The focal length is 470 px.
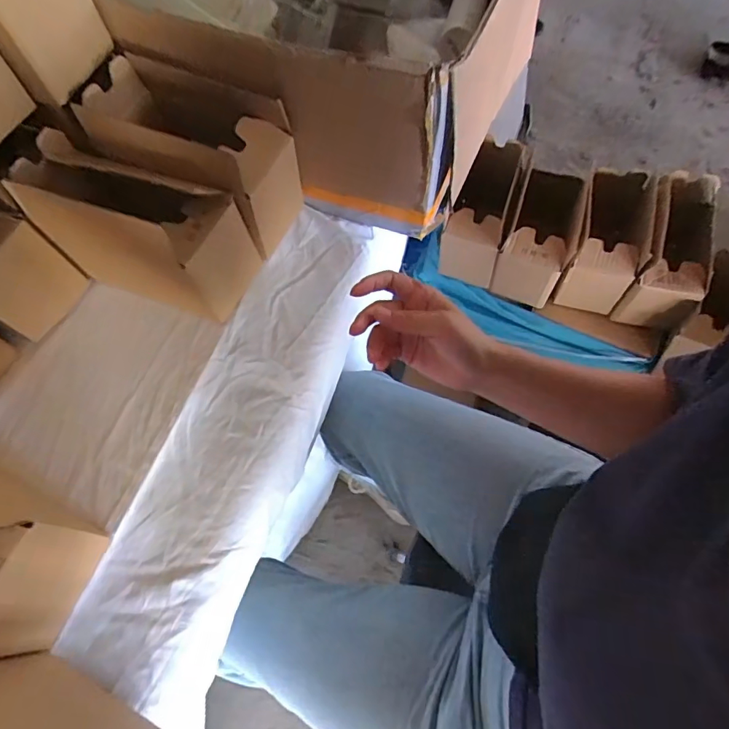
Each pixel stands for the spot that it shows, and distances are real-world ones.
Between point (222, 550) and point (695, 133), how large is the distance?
1.932m

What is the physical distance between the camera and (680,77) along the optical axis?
5.606ft

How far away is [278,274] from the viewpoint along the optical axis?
1.864 ft

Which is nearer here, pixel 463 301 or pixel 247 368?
pixel 247 368

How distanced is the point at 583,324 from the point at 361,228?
17.37 inches

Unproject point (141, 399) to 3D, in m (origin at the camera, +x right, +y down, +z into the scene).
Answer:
(-0.241, 0.038, 0.507)

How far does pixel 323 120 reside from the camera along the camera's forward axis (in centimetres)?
50.0

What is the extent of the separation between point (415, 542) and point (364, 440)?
151mm

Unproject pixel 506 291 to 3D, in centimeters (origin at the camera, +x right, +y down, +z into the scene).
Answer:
(24.5, -12.6, 81.1)

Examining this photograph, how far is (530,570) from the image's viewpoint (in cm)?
43.4

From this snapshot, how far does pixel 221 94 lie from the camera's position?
0.462 m

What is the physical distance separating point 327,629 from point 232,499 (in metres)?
0.204

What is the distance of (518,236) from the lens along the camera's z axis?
71.0 cm

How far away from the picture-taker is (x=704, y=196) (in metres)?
0.742

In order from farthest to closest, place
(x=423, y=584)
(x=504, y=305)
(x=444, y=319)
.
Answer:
(x=504, y=305), (x=423, y=584), (x=444, y=319)

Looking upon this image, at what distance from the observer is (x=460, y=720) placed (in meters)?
0.439

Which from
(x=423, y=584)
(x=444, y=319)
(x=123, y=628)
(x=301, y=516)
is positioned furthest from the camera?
(x=301, y=516)

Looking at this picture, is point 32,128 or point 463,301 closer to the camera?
point 32,128

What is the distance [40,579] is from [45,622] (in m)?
0.043

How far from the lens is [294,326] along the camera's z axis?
0.548 meters

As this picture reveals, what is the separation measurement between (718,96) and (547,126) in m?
0.609

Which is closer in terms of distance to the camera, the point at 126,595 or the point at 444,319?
the point at 444,319

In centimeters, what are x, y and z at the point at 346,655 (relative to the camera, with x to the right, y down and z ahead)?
(-1.9, 31.9, 51.5)
